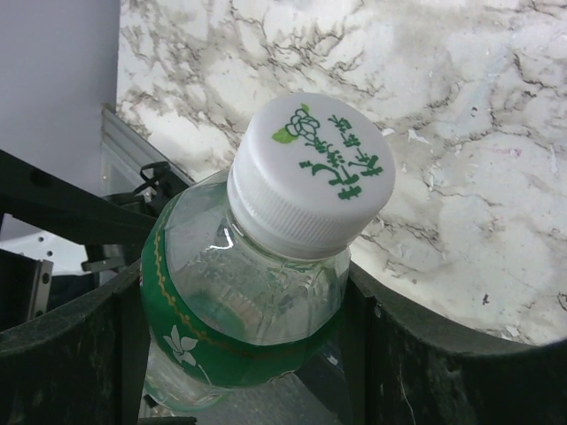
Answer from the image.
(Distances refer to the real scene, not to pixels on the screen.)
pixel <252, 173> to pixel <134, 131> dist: 58 cm
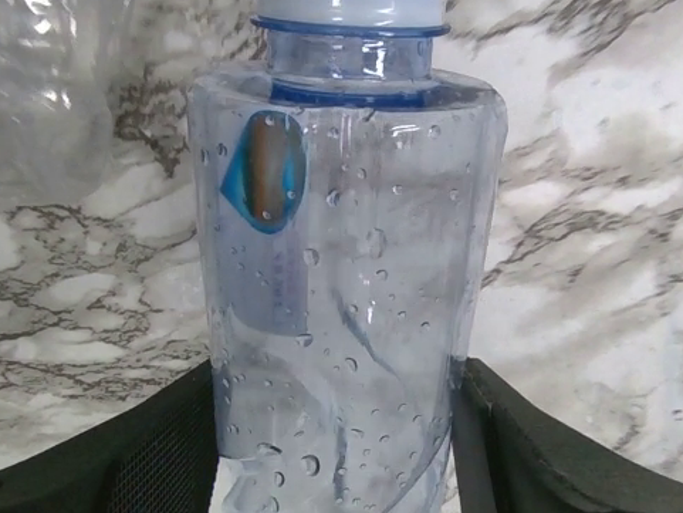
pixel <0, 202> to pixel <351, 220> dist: 14 cm
